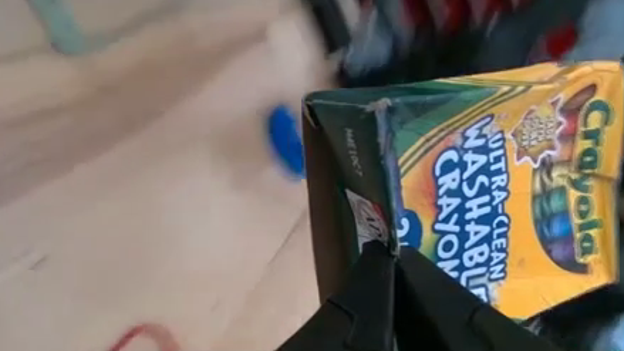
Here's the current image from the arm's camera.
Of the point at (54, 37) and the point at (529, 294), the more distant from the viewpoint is the point at (54, 37).
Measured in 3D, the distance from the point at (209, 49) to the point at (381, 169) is 25.1cm.
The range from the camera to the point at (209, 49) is 32.0cm.
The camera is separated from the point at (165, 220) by 24.0cm.
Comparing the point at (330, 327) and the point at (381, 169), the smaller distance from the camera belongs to the point at (330, 327).
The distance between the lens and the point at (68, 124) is 21.0cm.
